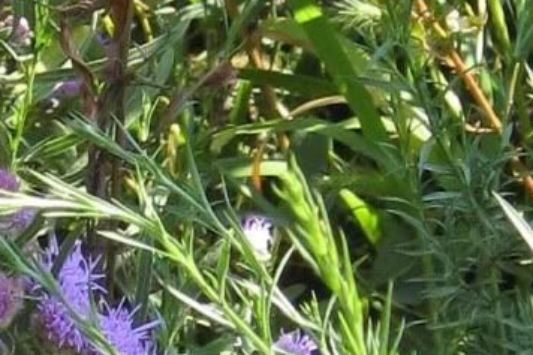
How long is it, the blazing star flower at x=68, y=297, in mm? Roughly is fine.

About 25 mm, I think.

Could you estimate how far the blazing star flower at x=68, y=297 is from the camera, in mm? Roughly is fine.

646 mm from the camera.

